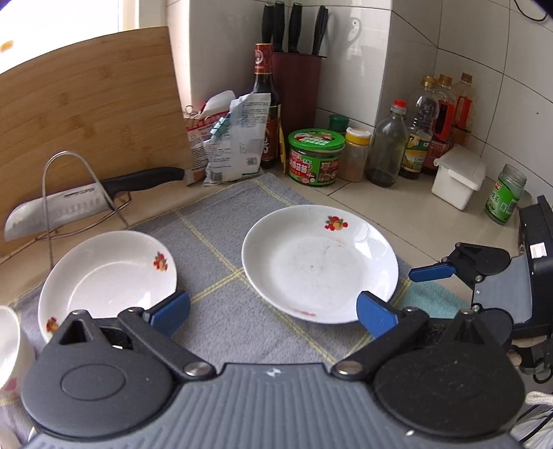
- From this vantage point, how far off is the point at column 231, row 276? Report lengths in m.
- Depth: 0.286 m.
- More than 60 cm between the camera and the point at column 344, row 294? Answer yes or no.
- no
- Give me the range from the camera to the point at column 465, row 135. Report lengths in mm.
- The camera is 532 mm from the point at column 465, row 135.
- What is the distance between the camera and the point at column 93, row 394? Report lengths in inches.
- It's 1.6 in away.
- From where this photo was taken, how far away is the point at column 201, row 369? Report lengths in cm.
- It's 5.9 cm away.
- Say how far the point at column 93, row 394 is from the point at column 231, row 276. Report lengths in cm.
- ~24.6 cm
